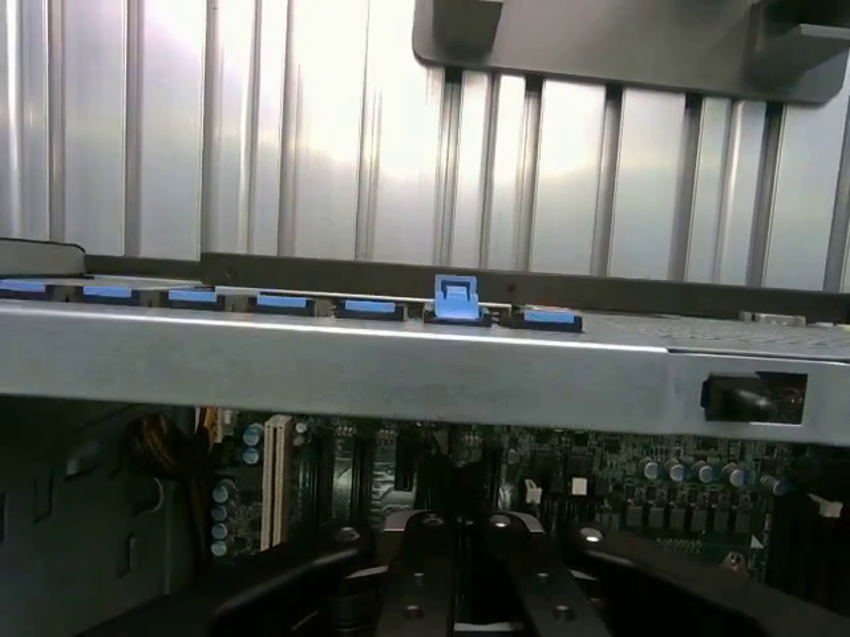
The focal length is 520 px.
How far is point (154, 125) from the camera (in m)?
0.261
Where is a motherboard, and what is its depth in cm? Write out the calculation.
Location: (294, 474)
Endpoints: (216, 484), (770, 515)
Apparent size = sqrt((770 - 216)^2 + (515 - 484)^2) = 555 px
Real size: about 27.1 cm
Distance from the camera = focal length * real size / apparent size = 520 * 27.1 / 555 = 25.4 cm
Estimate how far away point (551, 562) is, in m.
0.093
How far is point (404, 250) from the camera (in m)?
0.265
